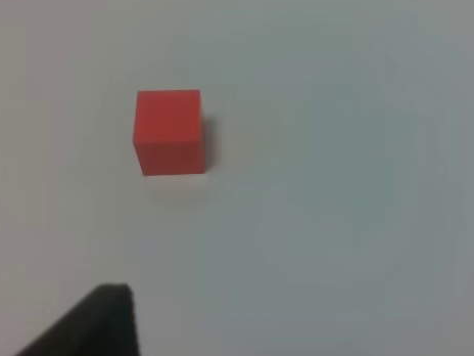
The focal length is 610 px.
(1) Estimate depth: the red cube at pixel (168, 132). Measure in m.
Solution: 0.381
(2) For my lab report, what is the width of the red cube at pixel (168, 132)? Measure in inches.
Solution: 1.7
